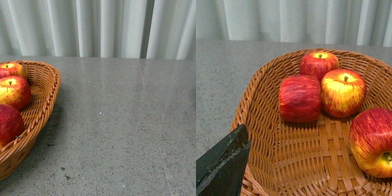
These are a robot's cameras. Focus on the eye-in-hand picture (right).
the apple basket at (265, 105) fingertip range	221 millimeters
